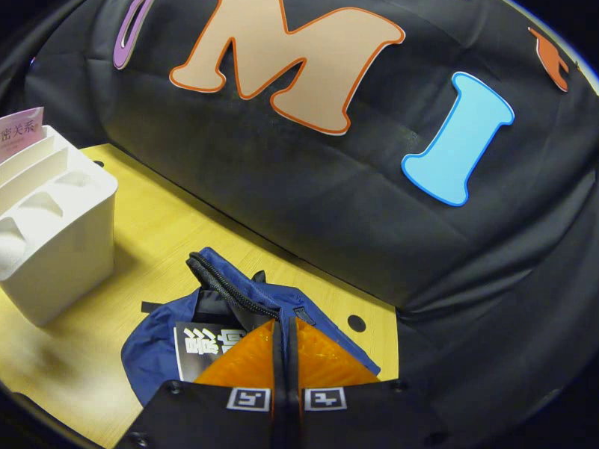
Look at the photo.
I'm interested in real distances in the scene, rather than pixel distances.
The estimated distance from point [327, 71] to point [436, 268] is 0.475 m.
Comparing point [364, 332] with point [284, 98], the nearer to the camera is point [284, 98].
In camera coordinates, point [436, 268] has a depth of 0.444 m.
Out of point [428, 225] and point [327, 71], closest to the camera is point [327, 71].
